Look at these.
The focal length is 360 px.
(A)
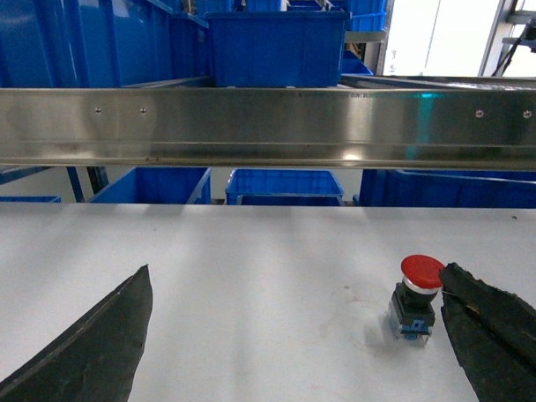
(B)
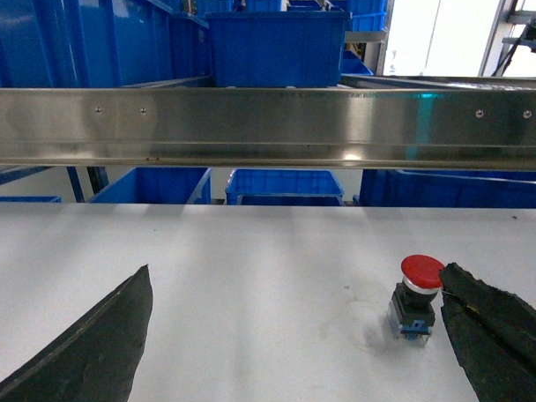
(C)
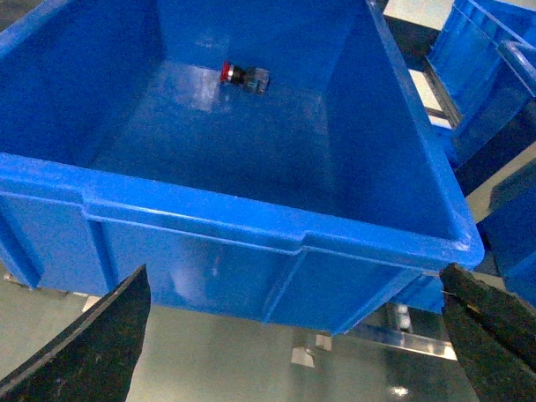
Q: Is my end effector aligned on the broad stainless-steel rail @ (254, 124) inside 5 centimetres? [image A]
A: No.
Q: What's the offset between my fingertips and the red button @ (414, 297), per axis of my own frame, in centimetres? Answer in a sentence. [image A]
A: I'd say 11.7 centimetres right, 14.3 centimetres down and 14.3 centimetres forward.
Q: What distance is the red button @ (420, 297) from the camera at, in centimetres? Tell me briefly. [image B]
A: 29.5 centimetres from the camera.
